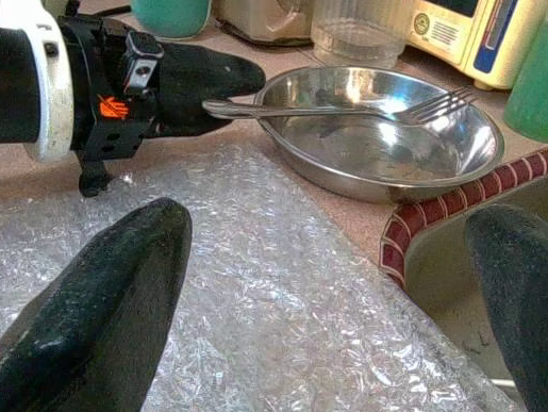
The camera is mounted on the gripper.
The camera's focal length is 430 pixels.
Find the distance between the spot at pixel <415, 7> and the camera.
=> 38.2 cm
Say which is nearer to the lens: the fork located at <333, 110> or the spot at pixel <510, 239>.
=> the spot at pixel <510, 239>
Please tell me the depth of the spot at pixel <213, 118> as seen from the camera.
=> 23.7 cm
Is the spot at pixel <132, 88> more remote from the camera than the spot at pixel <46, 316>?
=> yes
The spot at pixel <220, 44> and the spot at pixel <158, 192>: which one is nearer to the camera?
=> the spot at pixel <158, 192>
